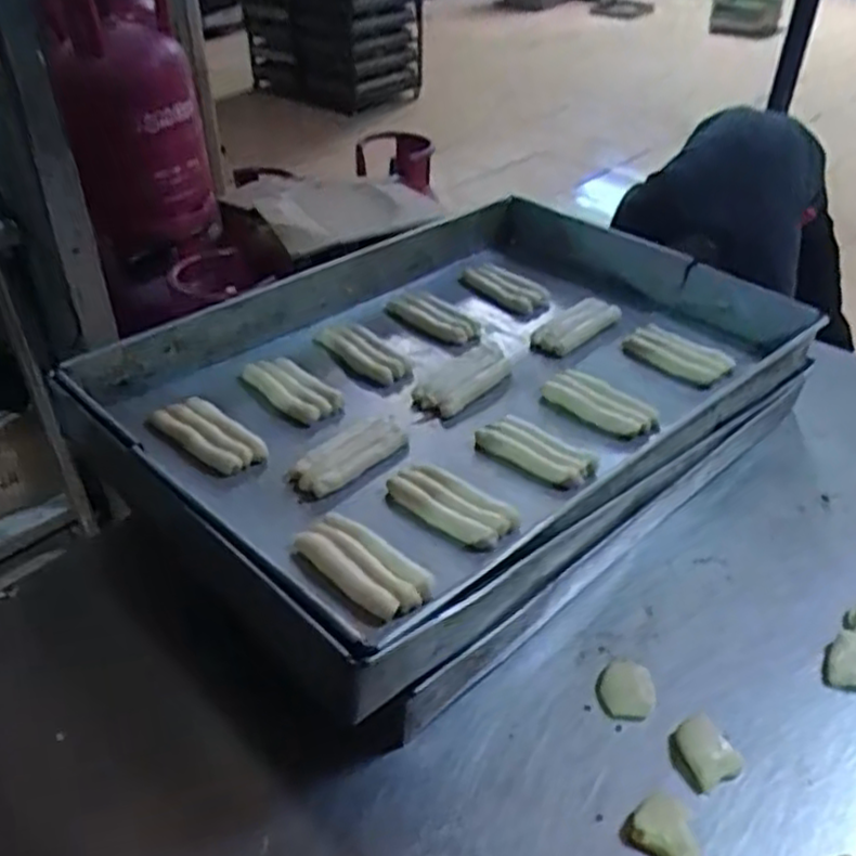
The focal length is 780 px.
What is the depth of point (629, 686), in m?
0.557
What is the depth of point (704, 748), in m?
0.516
